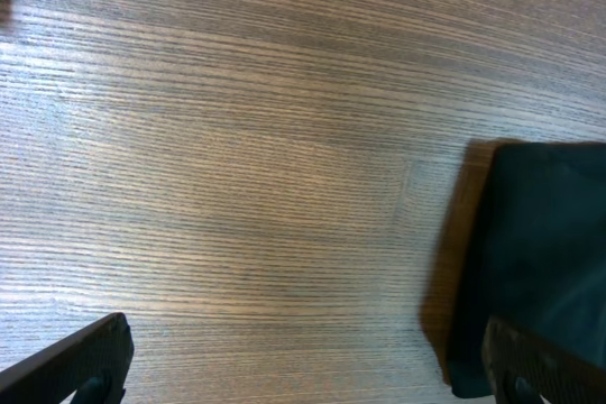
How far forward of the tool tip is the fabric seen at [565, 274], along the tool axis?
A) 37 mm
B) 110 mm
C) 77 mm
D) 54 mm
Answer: B) 110 mm
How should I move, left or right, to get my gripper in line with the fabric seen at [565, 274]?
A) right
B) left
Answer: A) right
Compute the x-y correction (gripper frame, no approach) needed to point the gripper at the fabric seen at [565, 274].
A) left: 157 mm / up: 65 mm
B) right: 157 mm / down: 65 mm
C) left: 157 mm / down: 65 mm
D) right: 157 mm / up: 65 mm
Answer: B) right: 157 mm / down: 65 mm
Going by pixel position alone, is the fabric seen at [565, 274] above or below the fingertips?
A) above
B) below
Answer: A) above
